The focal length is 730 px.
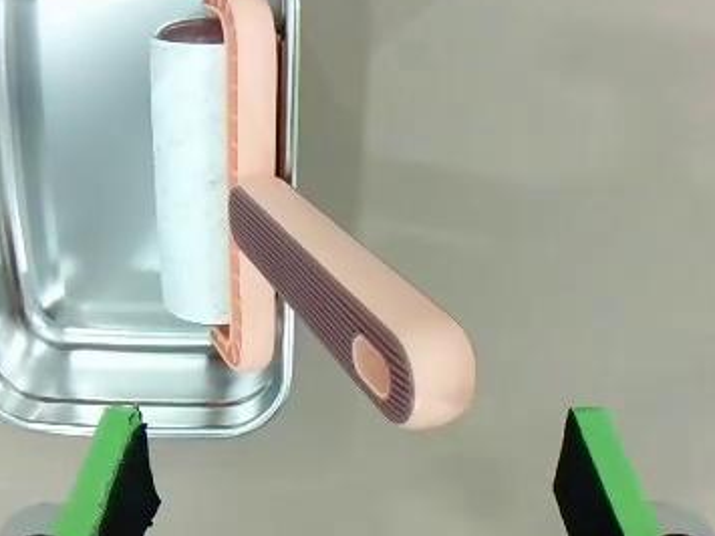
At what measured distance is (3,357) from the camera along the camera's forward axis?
268 millimetres

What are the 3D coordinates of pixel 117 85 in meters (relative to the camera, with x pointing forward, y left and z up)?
(0.264, 0.092, 0.069)

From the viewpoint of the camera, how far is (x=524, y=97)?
281mm

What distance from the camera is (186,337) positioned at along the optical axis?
307mm

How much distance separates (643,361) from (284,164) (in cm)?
21.2

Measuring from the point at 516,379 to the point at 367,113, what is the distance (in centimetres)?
14.5

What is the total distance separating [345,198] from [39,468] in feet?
0.682

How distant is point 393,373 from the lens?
0.148 meters

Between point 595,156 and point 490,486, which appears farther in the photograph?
point 490,486

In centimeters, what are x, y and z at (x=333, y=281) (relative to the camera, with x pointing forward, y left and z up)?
(16.6, 0.5, -0.3)

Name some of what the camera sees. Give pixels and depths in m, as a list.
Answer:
- white roll (190,172): 0.234 m
- steel pan (27,13): 0.246 m
- lint roller (250,218): 0.211 m

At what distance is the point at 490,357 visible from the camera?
0.331 m

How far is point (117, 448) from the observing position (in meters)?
0.124

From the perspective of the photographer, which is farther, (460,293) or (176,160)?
(460,293)

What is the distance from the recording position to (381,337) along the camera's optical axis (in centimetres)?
15.0

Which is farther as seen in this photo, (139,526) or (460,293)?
(460,293)

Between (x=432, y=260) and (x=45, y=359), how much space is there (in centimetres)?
16.9

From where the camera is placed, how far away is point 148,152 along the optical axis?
0.277m
